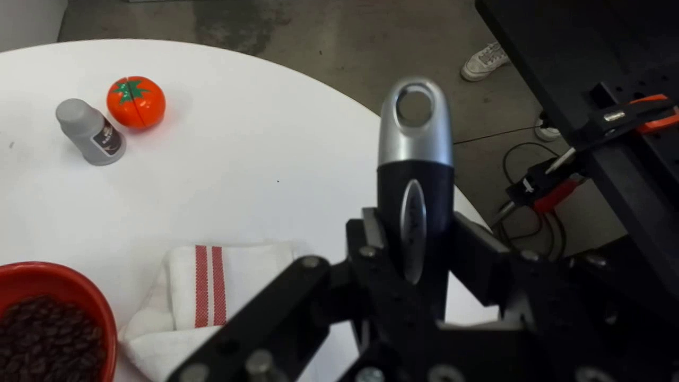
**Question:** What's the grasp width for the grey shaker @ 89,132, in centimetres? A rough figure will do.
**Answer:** 4cm

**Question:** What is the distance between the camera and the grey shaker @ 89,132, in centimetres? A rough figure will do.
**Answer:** 38cm

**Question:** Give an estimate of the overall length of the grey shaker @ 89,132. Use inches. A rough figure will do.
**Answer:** 3in

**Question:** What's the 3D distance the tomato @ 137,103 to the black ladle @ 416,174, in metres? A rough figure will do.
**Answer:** 0.37m

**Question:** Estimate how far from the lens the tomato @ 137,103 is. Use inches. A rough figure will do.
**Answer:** 16in

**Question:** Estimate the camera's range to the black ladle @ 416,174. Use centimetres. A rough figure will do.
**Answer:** 15cm

